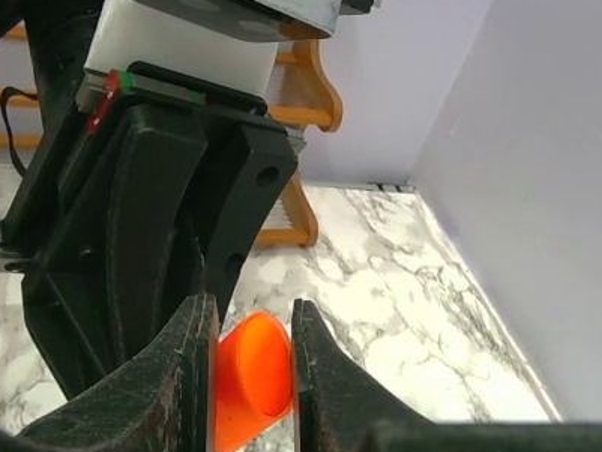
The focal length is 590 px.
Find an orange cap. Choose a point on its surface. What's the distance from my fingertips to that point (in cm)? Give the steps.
Where the fingertips would meet: pixel (251, 316), depth ≈ 14.9 cm
Orange cap: pixel (255, 362), depth ≈ 12.8 cm
Forward = object depth - fingertip depth = 12.8 - 14.9 = -2.1 cm
Right of the fingertips ≈ 0.2 cm
Down from the fingertips ≈ 0.7 cm
Distance = √(forward² + right² + down²) = √((-2.1)² + 0.2² + 0.7²) = 2.2 cm
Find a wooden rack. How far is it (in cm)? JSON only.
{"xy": [305, 99], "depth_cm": 64.2}
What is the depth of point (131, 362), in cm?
10.2
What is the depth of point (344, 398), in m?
0.08
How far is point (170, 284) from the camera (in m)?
0.18
